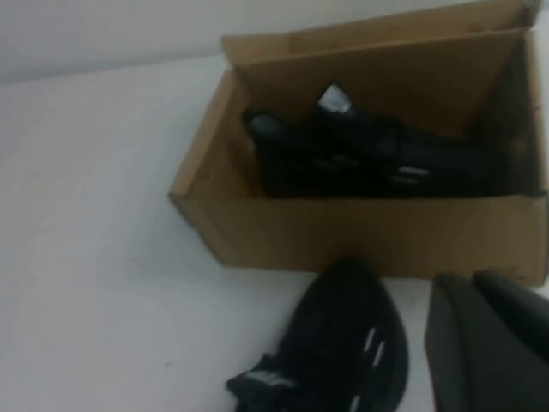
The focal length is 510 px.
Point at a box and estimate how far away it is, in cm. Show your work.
Location: (360, 233)
Endpoints: (192, 143), (542, 143)
Apparent span = 542 - 192 = 350 px
Physical span ~ 32.0 cm
Depth = focal length * physical span / apparent span = 510 * 32.0 / 350 = 46.6 cm
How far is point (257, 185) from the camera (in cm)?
63.9
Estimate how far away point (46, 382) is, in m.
0.549
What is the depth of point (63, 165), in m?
0.821
